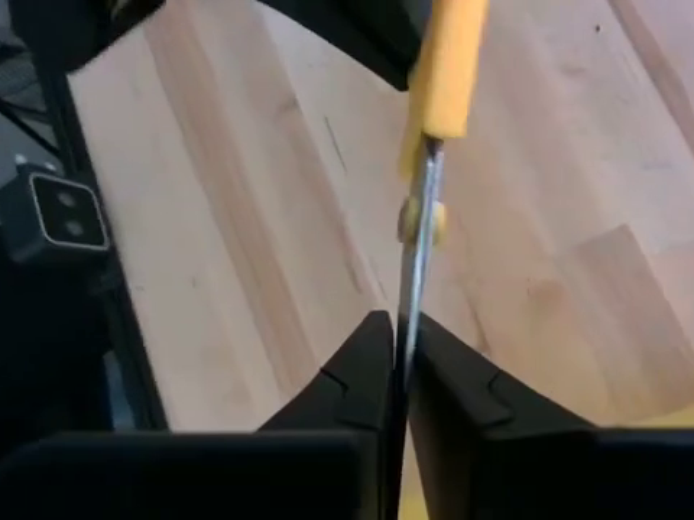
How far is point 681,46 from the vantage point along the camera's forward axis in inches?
9.27

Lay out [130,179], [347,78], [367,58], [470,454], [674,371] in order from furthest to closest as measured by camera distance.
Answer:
[130,179] > [347,78] > [674,371] > [367,58] > [470,454]

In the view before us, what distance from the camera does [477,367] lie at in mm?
76

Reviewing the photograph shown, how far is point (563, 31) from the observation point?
25.0 centimetres

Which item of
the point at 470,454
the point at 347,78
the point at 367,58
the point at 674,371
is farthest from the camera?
the point at 347,78

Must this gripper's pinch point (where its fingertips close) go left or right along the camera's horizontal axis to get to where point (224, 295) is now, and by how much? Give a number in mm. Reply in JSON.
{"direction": "left", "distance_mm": 85}

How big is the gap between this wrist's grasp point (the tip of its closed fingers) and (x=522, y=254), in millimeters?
156

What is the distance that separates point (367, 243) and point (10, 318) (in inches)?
19.49

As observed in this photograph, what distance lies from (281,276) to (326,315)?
0.113 feet

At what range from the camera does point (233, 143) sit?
0.286 meters

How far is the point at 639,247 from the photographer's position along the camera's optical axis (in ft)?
0.755

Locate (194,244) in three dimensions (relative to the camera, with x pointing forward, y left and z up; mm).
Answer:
(285, 91, 9)

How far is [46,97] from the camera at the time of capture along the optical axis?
319 mm

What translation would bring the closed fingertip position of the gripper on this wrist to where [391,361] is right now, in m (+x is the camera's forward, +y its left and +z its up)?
(-0.028, 0.006, 0.000)

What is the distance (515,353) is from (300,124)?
0.175 m

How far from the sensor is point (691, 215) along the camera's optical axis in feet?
0.742

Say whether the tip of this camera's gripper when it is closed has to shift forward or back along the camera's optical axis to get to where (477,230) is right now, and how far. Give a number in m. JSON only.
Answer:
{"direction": "forward", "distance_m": 0.140}

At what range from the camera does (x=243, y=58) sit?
291 millimetres

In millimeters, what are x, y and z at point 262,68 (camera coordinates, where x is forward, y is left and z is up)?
(288, 52, 117)

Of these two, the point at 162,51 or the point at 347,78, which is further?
the point at 162,51

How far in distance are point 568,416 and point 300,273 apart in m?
0.215

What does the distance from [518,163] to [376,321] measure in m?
0.182

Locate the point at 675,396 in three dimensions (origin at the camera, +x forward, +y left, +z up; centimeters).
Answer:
(22.0, -15.8, -6.6)

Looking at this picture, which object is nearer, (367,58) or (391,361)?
(391,361)

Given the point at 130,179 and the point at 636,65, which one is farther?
the point at 130,179

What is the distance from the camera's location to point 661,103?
0.771ft

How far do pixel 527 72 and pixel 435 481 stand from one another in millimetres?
238
